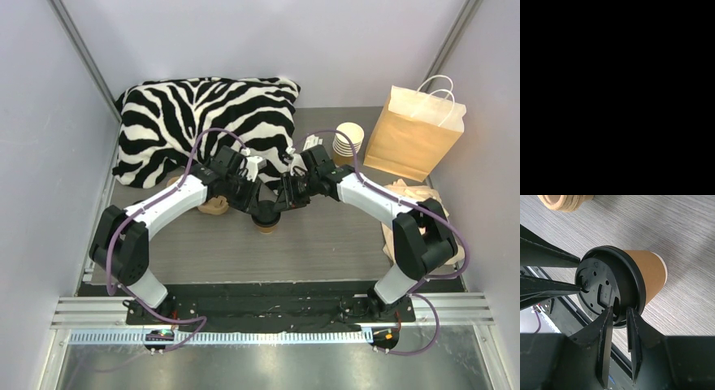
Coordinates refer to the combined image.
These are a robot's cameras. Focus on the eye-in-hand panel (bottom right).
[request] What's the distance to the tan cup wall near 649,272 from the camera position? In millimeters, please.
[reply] 164 mm
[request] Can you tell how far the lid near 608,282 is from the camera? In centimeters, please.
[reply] 15.0 cm
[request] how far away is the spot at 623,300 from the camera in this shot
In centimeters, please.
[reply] 14.0 cm
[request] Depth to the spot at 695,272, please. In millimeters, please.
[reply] 191 mm
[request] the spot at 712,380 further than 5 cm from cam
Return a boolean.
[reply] False
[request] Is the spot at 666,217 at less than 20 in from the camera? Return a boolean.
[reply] True
